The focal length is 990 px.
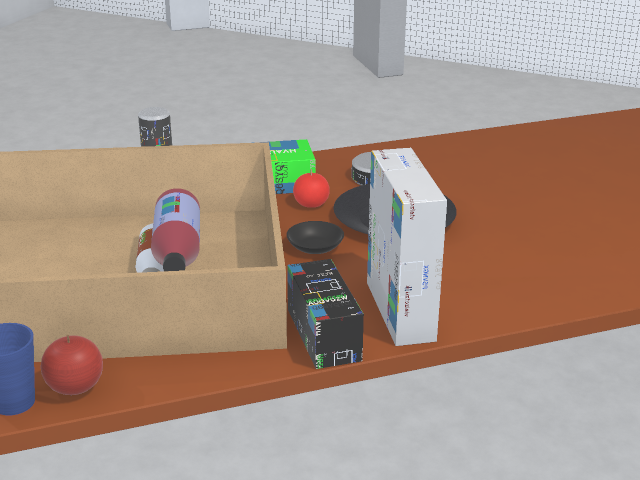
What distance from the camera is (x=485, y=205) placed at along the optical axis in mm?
1655

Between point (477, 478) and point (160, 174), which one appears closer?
point (160, 174)

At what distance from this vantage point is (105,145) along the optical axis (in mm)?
3472

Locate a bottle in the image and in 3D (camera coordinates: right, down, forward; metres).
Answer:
(176, 229), at (-0.197, -0.014, 1.355)

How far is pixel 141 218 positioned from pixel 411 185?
0.544 metres

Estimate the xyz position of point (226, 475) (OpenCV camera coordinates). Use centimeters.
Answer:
(-19.0, 48.0, 201.5)

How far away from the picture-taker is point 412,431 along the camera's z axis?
213.7 centimetres

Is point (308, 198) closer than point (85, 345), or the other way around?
point (85, 345)

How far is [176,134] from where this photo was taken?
356.1 centimetres

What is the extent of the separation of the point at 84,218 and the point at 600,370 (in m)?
1.318

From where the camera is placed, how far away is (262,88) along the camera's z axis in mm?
3976

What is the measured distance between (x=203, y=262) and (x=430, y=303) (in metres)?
0.381

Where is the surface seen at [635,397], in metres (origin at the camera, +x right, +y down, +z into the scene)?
(0.715, 0.357, 2.243)

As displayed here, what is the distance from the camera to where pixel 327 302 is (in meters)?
1.254

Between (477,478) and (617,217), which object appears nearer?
(617,217)

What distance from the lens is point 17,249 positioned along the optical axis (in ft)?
4.962

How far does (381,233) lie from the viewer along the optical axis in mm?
1319

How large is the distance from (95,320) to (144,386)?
0.106 m
